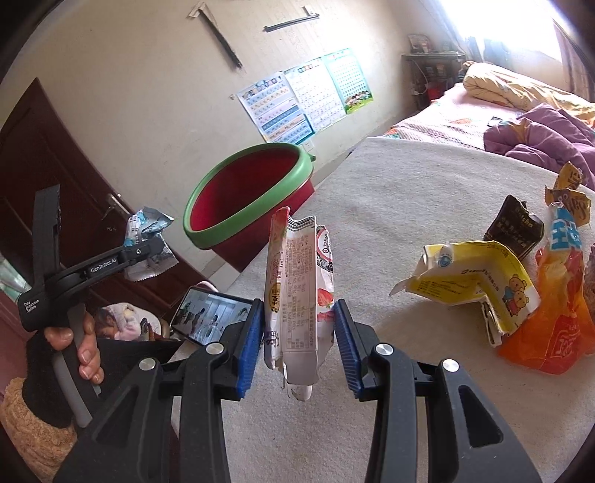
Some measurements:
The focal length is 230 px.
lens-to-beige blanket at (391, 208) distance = 24.6 centimeters
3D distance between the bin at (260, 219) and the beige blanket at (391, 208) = 15.8 centimeters
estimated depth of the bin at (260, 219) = 28.1 centimeters
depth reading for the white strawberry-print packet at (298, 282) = 11.3 centimeters
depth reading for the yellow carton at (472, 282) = 13.3 centimeters
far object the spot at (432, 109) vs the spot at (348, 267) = The spot at (432, 109)
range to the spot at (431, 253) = 13.7 centimeters
